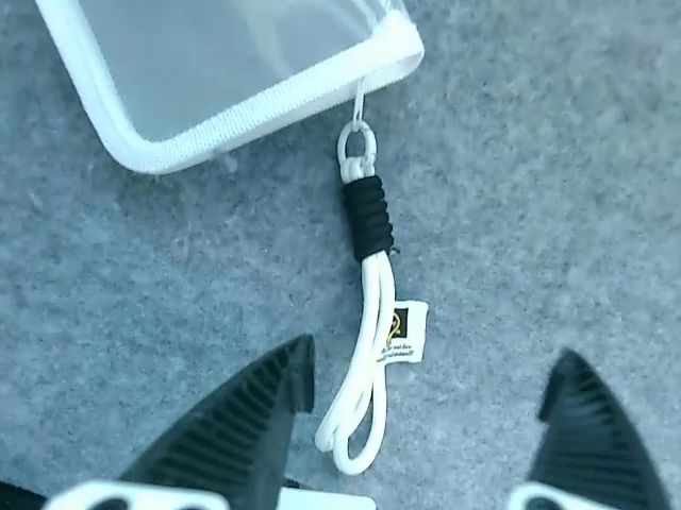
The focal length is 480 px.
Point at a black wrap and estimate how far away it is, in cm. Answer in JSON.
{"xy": [369, 218], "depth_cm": 19.3}
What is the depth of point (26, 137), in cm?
19.6
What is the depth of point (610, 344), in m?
0.207
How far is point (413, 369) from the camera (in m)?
0.207
